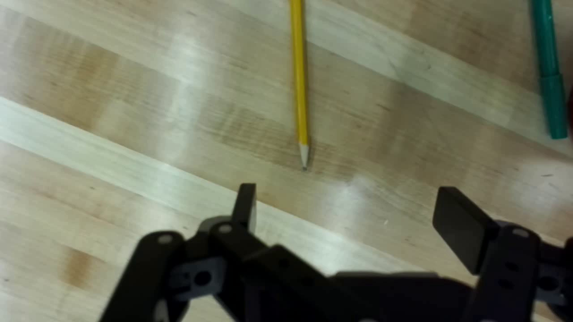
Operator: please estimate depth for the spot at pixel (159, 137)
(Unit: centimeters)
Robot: About 21.2 cm
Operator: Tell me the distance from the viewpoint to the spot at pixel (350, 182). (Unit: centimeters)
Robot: About 21.6 cm
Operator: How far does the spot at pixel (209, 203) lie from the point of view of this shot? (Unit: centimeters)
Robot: About 22.0 cm
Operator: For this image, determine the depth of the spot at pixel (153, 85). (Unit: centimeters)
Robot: About 20.7 cm
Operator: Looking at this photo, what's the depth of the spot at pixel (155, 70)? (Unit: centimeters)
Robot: About 20.6 cm
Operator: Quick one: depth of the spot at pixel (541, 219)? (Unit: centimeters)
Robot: About 21.9 cm
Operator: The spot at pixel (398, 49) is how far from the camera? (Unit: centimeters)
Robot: About 20.2 cm
